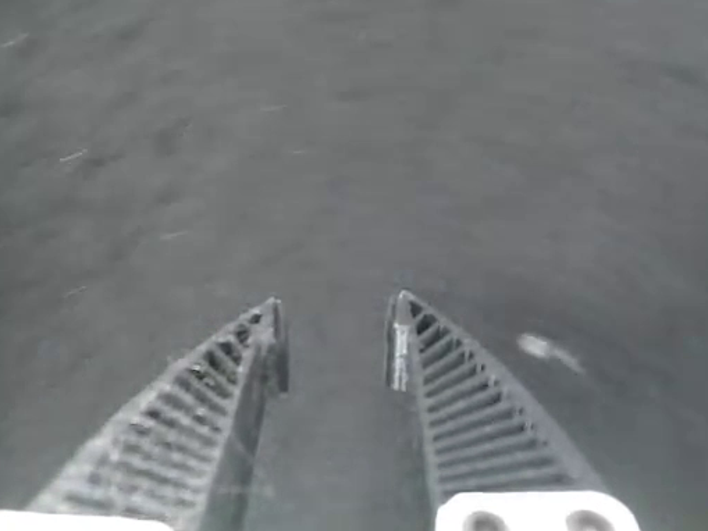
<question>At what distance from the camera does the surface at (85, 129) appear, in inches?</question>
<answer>around 7.4 inches</answer>
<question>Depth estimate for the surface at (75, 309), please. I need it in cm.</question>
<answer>around 17.5 centimeters</answer>
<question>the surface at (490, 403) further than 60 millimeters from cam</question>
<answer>yep</answer>
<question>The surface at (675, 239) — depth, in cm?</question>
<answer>around 18.3 centimeters</answer>
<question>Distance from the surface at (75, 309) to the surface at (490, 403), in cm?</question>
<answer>around 12.2 centimeters</answer>
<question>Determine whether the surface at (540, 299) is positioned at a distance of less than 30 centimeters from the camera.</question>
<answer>yep</answer>
